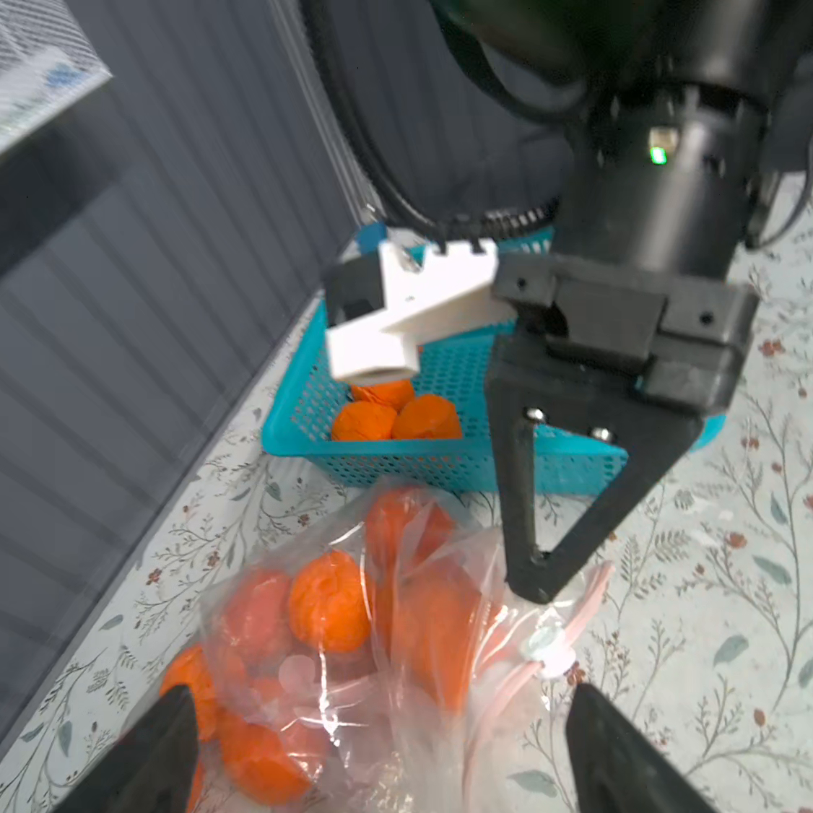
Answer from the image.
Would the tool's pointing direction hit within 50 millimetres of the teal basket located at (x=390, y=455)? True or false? False
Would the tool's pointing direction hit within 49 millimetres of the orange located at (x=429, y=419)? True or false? False
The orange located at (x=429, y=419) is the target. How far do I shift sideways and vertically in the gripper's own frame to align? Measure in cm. Right: 4.4 centimetres; down: 9.5 centimetres
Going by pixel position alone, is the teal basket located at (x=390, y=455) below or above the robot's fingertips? Above
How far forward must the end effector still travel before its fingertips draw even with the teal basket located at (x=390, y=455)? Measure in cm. 26.4 centimetres
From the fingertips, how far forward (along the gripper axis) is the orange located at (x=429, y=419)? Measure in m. 0.323 metres
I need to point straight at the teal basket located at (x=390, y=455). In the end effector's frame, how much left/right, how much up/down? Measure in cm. Right: 0.9 centimetres; down: 9.6 centimetres
